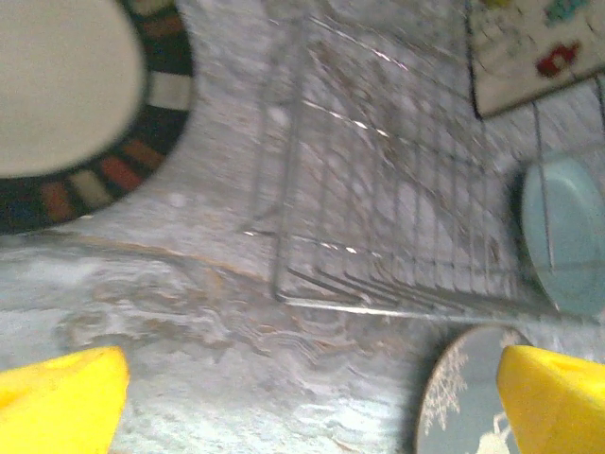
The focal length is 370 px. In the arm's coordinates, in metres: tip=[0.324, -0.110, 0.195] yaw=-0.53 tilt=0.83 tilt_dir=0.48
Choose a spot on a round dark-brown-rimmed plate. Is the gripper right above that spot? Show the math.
Round dark-brown-rimmed plate: at (97, 71)
Going straight down, the gripper lands at: (177, 333)
Offset right in the picture ≈ -0.065 m
Offset up in the picture ≈ 0.173 m
Picture right, in the arm's axes = (cos(yaw), sin(yaw)) = (cos(-0.53), sin(-0.53)) = (0.863, -0.506)
Picture up, in the arm's axes = (-sin(yaw), cos(yaw)) = (0.506, 0.863)
Move = offset right × picture right + offset up × picture up = -0.065 × (0.863, -0.506) + 0.173 × (0.506, 0.863) = (0.031, 0.182) m
Target = tip + move = (0.324, -0.110) + (0.031, 0.182) = (0.355, 0.072) m
Distance to move = √(0.031² + 0.182²) = 0.185 m
Lined up (within 0.02 m)? 0.185 ≥ 0.02, so no
